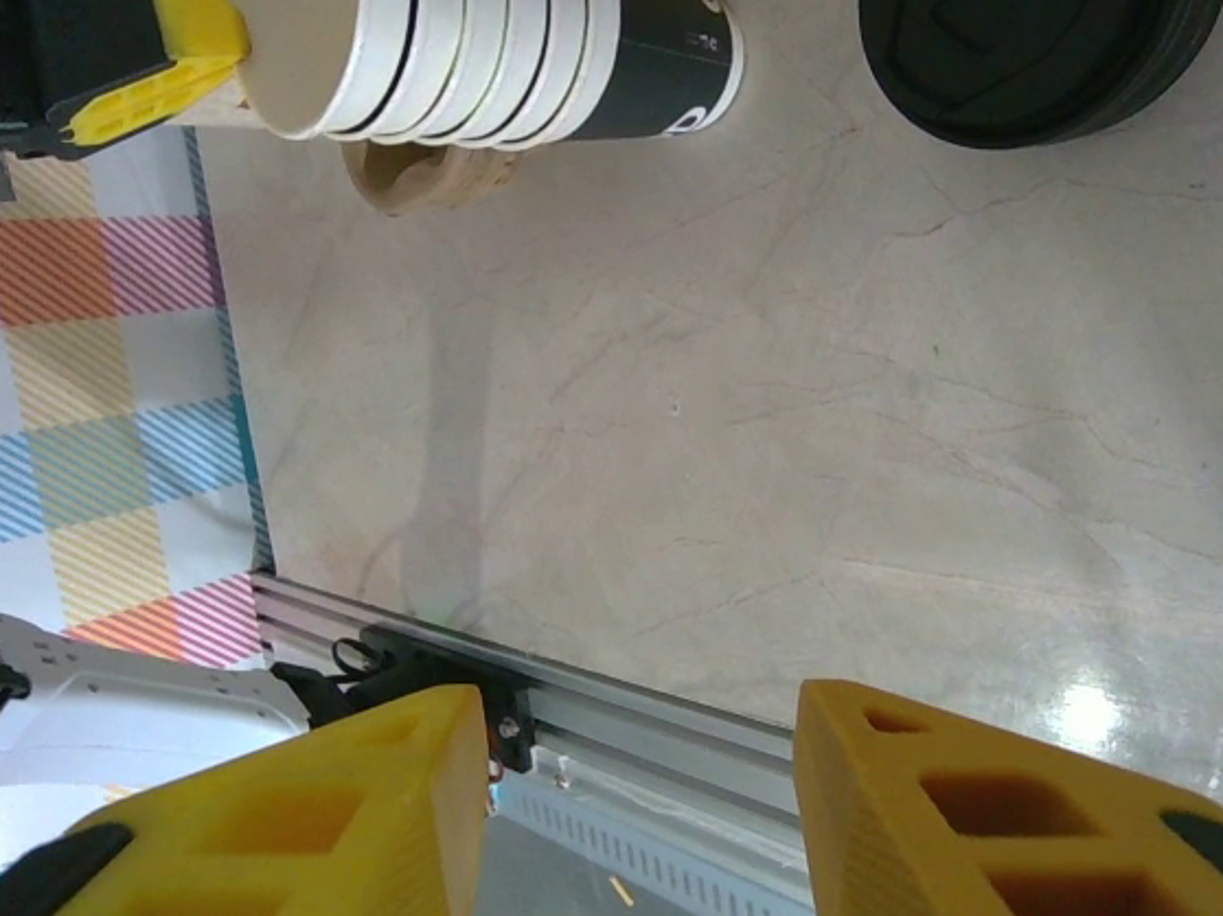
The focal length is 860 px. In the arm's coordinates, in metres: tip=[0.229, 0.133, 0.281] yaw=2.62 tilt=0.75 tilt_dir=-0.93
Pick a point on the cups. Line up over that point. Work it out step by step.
Cups: at (483, 9)
Where the gripper would land: (1150, 392)
Error right in the image ~ -0.154 m
Error up in the image ~ 0.122 m
Image right, in the arm's axes = (cos(yaw), sin(yaw)) = (cos(2.62), sin(2.62)) = (-0.867, 0.498)
Image up, in the arm's axes = (-sin(yaw), cos(yaw)) = (-0.498, -0.867)
Move = error right * image right + error up * image up = -0.154 * (-0.867, 0.498) + 0.122 * (-0.498, -0.867) = (0.073, -0.182) m
Target = tip + move = (0.229, 0.133) + (0.073, -0.182) = (0.302, -0.049) m
Distance to move = sqrt(0.073**2 + (-0.182)**2) = 0.196 m
Lined up before the move (within 0.02 m)? 0.196 >= 0.02, so no
